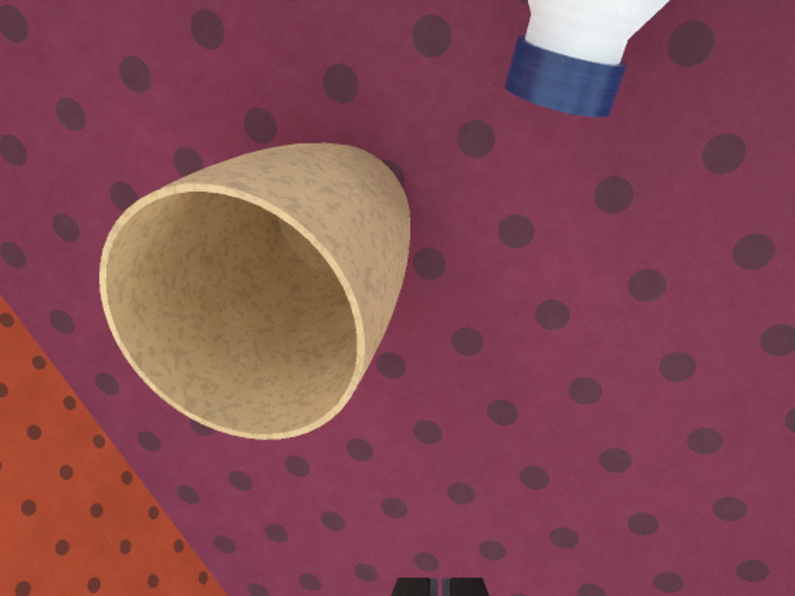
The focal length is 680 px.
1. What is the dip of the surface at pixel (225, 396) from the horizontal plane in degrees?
89
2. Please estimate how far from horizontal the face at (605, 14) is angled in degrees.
36
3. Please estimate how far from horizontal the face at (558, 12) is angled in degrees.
38
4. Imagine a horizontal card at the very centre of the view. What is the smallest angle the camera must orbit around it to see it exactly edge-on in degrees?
60
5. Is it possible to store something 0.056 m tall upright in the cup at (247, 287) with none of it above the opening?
Yep
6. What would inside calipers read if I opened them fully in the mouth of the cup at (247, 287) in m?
0.071
